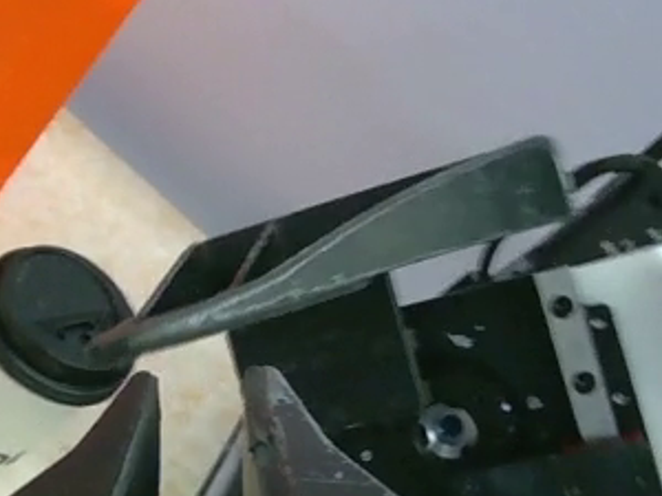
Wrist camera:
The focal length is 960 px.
### What's the depth of the surface at x=113, y=444 in this frame, in m?
0.107 m.

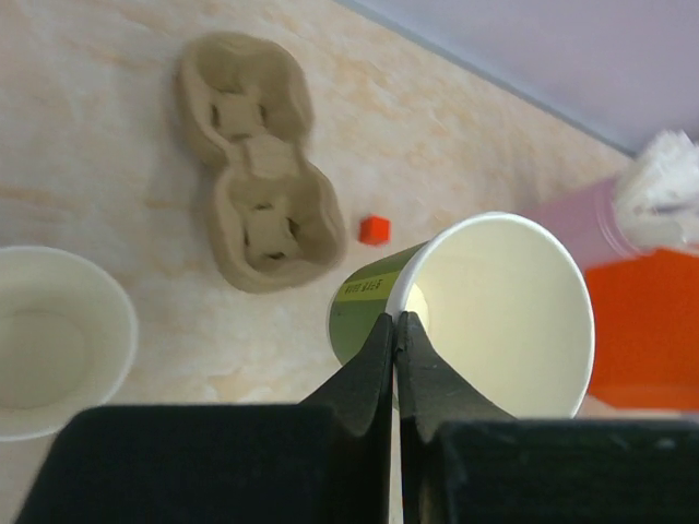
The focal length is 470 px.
### What's the depth of the surface at x=677, y=51 in this frame, in m?
0.656 m.

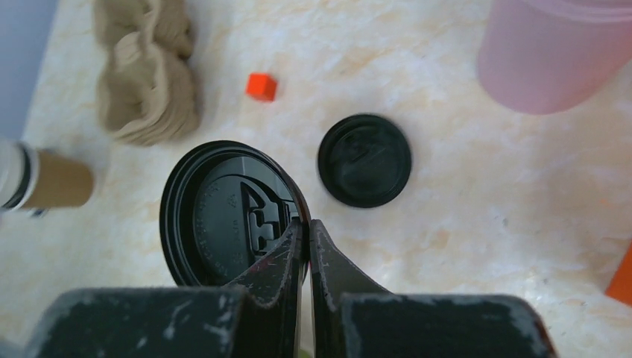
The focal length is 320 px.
### What's the depth of the surface at x=453, y=212 in this frame, in m?
0.301 m.

